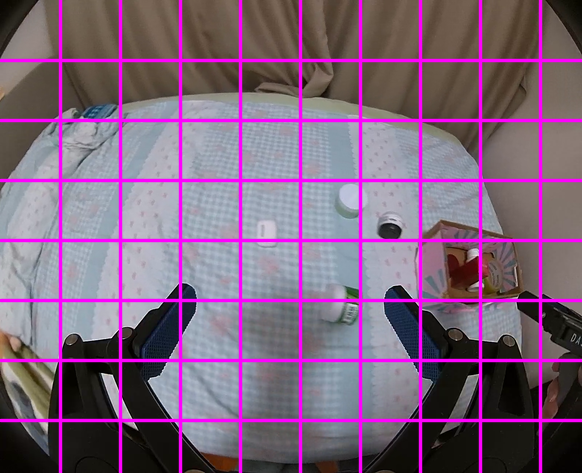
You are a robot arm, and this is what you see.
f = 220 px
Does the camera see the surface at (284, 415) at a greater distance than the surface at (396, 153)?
No.

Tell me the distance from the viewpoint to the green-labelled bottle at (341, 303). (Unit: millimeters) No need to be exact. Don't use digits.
Three hundred fifty-seven millimetres.

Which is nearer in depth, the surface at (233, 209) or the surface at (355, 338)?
The surface at (355, 338).

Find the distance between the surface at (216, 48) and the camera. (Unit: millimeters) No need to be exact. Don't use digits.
Six hundred thirty-nine millimetres.

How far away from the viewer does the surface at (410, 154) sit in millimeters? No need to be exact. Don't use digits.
Six hundred forty-seven millimetres.

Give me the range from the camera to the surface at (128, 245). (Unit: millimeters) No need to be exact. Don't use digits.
Four hundred twenty-eight millimetres.

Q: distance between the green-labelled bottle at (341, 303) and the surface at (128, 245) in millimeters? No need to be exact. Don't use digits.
Four hundred eighty-nine millimetres.

